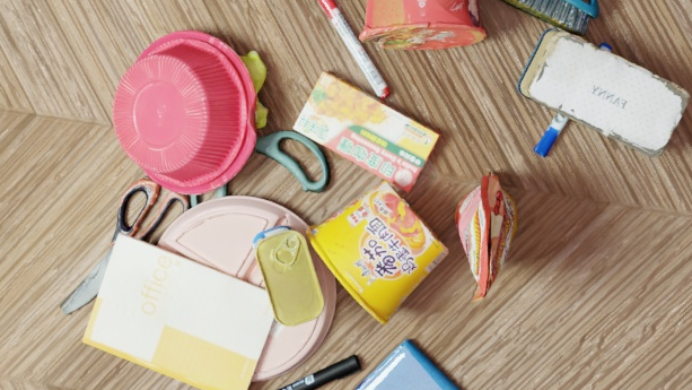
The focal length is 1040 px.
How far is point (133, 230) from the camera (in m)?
1.255
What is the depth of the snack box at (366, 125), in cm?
120.5
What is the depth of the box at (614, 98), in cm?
113.4
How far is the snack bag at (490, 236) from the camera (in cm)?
110.1
